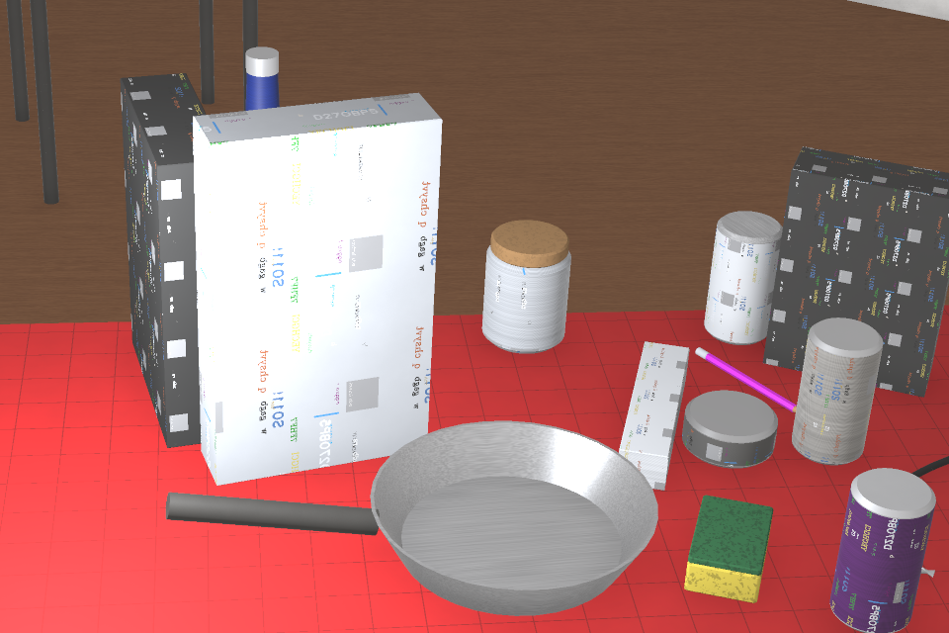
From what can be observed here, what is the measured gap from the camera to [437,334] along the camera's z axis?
1.885 m

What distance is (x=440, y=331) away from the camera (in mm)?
1890

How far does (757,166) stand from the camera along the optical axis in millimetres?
3785

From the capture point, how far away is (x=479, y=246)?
342.6cm

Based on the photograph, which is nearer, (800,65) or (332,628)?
(332,628)

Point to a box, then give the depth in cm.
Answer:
(314, 282), 157.5 cm

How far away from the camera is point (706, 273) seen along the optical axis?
338.2 centimetres

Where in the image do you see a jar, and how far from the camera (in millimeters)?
[526,286], 1816 millimeters

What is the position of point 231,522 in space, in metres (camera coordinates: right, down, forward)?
(-0.195, 0.165, 1.511)

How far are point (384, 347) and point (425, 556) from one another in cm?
19.0

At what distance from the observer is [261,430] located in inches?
64.14

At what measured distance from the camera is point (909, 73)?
167.56 inches

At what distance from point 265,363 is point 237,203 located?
0.512ft

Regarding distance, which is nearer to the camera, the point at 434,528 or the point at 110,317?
the point at 434,528

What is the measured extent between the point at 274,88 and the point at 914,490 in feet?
2.216

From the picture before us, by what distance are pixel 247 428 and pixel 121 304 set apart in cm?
161.3

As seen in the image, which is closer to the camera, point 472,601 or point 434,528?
point 472,601

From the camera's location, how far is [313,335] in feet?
5.252

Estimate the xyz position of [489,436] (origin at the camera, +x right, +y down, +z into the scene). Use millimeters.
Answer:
(14, 106, 1668)
